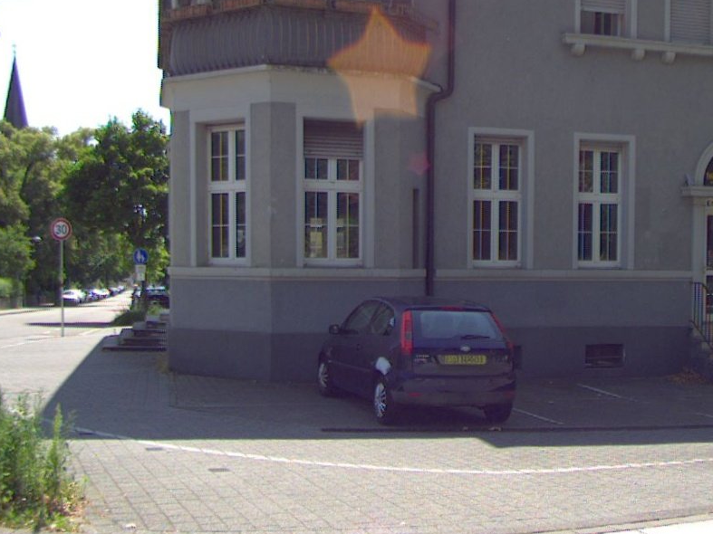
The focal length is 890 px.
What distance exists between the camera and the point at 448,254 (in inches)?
597

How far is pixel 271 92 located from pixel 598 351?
733cm

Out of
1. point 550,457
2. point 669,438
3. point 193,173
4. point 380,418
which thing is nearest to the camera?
point 550,457

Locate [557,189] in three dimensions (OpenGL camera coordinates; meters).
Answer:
(3.57, 1.31, -15.60)

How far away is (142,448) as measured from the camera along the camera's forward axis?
8.02 metres

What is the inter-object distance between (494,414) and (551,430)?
1077 mm

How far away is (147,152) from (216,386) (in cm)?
2950

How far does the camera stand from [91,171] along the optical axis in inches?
1549

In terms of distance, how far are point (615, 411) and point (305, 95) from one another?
652 centimetres

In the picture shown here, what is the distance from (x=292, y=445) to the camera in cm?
821

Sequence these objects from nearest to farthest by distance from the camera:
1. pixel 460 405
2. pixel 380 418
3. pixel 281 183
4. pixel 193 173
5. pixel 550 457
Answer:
pixel 550 457 < pixel 380 418 < pixel 460 405 < pixel 281 183 < pixel 193 173

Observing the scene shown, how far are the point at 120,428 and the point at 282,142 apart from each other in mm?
5893

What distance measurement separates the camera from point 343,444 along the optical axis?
8.48 meters

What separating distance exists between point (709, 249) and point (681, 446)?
9044 millimetres

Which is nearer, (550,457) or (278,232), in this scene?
(550,457)

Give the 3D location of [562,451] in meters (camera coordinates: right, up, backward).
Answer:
(1.96, -1.69, -8.33)

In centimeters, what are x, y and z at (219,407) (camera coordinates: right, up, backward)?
(-162, -162, -1077)

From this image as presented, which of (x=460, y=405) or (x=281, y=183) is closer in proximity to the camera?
(x=460, y=405)

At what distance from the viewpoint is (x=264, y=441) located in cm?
853

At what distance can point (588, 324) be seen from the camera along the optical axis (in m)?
15.7

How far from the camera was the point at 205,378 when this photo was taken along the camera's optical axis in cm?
1329

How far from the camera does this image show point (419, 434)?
927cm
